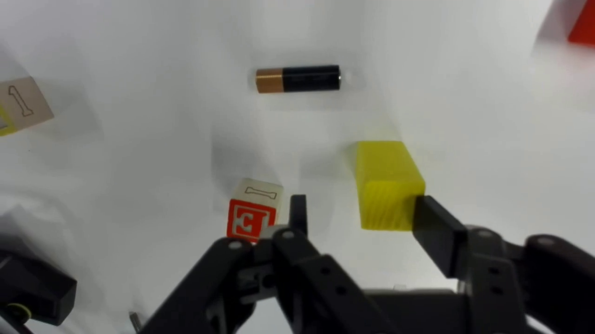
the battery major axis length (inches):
2
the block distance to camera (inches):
6
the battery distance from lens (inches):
7
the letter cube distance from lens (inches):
8
